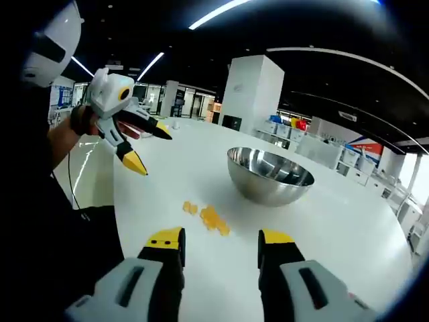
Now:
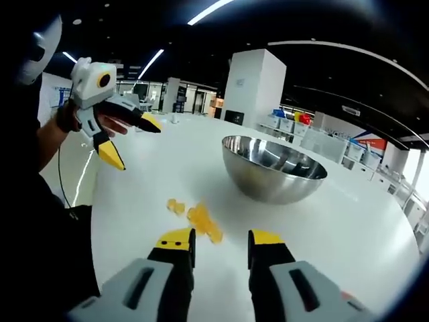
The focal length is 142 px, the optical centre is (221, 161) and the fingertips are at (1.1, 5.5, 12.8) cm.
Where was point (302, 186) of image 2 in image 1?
[292, 192]
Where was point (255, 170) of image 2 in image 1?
[254, 178]
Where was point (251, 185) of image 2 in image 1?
[250, 190]
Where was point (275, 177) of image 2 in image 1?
[270, 185]
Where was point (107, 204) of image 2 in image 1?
[129, 206]
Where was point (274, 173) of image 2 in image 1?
[269, 181]
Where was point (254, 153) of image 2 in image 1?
[253, 163]
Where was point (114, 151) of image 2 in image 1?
[137, 159]
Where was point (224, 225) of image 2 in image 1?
[230, 224]
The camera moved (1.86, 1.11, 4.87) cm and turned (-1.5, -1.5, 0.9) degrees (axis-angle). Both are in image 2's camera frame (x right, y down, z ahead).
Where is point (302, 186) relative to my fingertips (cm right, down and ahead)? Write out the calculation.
Match in image 1: (292, 192)
Lens distortion: too large to triangulate
Depth by eye: about 15.8 cm
Right of the camera: about 10.5 cm
Down from the camera: about 3.3 cm
From the fingertips = (right, down, depth) - fingertips = (10.5, 3.3, 15.8) - (1.1, 5.5, 12.8) = (9.4, -2.2, 3.0) cm
Would closing now pinch that exact spot? no
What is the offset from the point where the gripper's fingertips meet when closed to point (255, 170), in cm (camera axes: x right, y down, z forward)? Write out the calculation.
Match in image 1: (254, 178)
Lens distortion: small
With the camera's turn undone = (254, 178) rotated by (1.5, 1.5, -0.9) degrees = (258, 174)
Parallax in y = 174 - 170 = 4 px, too small to triangulate
Depth by eye: about 17.1 cm
Right of the camera = (x - centre x) * depth / focal length = (255 - 221) * 17.1 / 142 = 4.1 cm
Down from the camera = (y - centre y) * depth / focal length = (170 - 161) * 17.1 / 142 = 1.1 cm
From the fingertips = (right, down, depth) - fingertips = (4.1, 1.1, 17.1) - (1.1, 5.5, 12.8) = (3.0, -4.4, 4.3) cm
Would closing now pinch that exact spot? no
